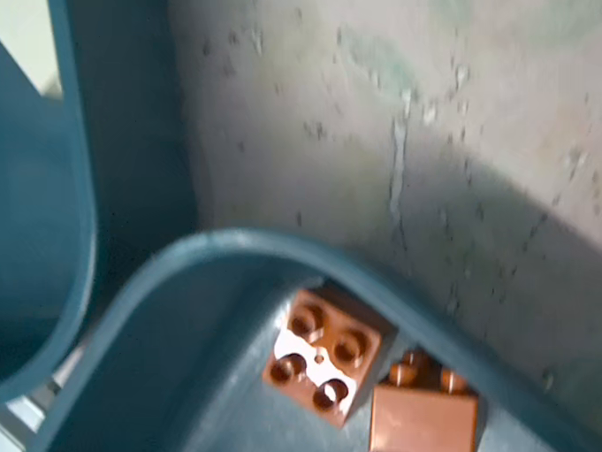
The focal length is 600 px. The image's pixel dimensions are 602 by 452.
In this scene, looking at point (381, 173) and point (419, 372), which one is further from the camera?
point (381, 173)

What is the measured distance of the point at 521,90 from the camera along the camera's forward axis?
185 mm

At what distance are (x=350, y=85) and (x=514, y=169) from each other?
6.3cm

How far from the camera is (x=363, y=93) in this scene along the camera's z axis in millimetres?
208

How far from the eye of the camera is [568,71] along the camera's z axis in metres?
0.179

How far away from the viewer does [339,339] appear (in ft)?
0.626

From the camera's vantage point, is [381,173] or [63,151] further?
[63,151]

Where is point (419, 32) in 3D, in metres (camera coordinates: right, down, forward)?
(0.041, -0.060, 0.199)

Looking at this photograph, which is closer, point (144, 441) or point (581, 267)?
point (581, 267)

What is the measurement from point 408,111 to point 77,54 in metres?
0.095

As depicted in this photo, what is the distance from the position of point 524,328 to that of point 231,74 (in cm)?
13.3

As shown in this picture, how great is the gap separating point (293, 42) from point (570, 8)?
9.5 centimetres

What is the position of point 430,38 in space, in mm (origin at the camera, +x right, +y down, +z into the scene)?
(44, -58, 198)

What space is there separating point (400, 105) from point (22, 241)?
0.519 ft

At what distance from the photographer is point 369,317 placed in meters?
0.192

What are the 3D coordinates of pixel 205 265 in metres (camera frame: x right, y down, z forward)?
(-0.023, 0.010, 0.168)

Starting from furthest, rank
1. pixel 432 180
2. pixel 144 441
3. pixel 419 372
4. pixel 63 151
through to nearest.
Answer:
pixel 63 151, pixel 144 441, pixel 432 180, pixel 419 372

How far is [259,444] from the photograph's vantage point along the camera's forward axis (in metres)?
0.228

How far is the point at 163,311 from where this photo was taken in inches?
7.08

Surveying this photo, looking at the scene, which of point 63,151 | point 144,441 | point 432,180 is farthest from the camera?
point 63,151

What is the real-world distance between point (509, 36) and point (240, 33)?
0.314 feet

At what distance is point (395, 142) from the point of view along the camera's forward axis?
204 millimetres

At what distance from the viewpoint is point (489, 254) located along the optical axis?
0.192 m
